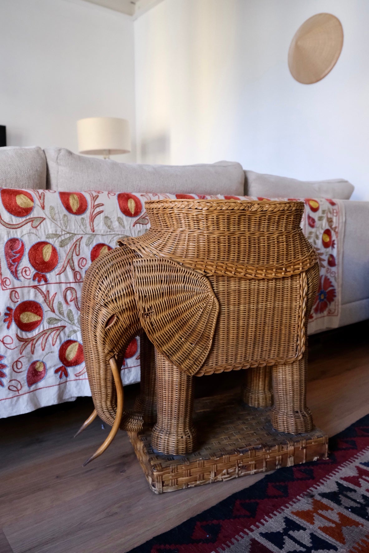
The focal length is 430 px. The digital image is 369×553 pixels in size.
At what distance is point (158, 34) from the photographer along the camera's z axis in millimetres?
3852

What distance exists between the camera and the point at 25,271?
0.98 m

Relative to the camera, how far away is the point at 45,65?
3.75m

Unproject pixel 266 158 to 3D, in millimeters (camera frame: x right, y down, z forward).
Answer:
(565, -806, 2951)

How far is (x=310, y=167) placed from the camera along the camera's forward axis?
8.77 ft

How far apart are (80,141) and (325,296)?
255cm

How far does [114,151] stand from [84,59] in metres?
1.01

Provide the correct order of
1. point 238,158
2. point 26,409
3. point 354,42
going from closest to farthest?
point 26,409
point 354,42
point 238,158

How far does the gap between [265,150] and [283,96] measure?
36 cm

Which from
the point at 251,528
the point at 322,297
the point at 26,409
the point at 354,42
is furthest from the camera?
the point at 354,42

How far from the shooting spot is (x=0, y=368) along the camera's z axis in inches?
37.9

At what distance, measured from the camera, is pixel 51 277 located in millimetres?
1024

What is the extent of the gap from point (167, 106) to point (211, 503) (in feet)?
11.8

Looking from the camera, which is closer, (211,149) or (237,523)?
(237,523)

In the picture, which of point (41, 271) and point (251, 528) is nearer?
point (251, 528)

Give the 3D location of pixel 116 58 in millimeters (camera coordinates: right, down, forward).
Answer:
(-649, -2090, 4125)

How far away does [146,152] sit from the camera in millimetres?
4242

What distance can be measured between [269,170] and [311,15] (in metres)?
0.93

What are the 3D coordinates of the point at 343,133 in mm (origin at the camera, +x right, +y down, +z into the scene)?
(909, -815, 2457)

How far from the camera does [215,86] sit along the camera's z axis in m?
3.31

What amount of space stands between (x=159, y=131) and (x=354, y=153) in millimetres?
2067

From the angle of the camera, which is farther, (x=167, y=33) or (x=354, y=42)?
(x=167, y=33)

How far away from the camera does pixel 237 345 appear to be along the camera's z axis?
2.93 feet
